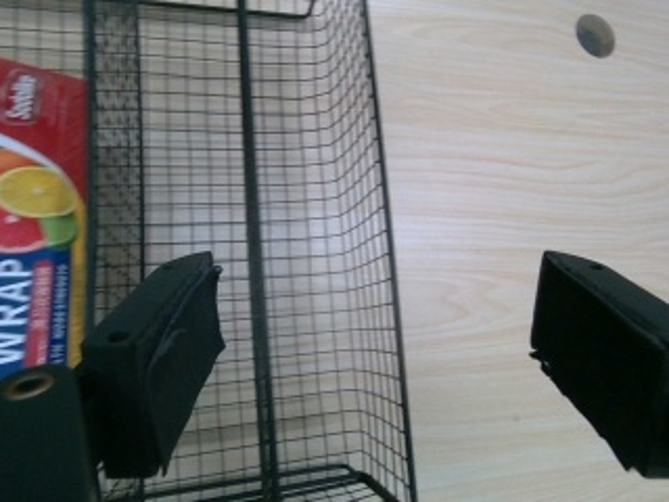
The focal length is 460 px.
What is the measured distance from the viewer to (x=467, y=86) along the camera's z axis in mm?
406

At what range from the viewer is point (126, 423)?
2.63 inches

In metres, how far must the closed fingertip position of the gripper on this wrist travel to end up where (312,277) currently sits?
0.232

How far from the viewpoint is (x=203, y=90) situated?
34.1 centimetres

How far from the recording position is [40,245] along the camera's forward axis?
166 millimetres

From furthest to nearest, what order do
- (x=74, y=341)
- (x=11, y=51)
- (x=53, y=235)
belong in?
1. (x=11, y=51)
2. (x=53, y=235)
3. (x=74, y=341)

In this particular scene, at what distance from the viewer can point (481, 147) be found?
0.401 m

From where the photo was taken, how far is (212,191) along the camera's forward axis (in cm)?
33.3

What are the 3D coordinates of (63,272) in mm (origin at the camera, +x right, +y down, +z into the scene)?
(-98, 8, 162)

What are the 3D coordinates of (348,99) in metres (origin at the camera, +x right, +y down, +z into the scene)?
(0.011, -0.124, 0.373)

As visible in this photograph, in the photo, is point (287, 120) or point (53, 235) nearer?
point (53, 235)

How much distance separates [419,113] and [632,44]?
0.875 feet

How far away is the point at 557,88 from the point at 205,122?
0.329 meters

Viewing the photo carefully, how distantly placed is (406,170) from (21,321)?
11.71 inches

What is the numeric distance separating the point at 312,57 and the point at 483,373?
293 mm

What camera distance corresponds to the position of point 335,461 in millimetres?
329

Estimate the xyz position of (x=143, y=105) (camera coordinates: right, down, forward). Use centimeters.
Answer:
(-13.9, -10.5, 32.6)

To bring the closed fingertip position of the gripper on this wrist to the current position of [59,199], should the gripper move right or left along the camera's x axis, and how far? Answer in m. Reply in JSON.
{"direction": "left", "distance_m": 0.121}

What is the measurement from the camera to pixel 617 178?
0.437 meters

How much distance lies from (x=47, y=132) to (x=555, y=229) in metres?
0.390

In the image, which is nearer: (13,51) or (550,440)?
(13,51)

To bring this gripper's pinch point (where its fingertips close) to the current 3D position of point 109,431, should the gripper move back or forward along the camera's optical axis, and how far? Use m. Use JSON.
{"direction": "back", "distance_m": 0.046}

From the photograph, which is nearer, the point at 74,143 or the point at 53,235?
the point at 53,235

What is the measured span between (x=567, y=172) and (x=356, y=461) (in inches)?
12.45

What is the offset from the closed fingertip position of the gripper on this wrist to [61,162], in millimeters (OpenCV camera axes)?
(-130, -47, 86)

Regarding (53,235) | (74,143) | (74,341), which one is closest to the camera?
(74,341)

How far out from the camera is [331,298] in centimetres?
34.6
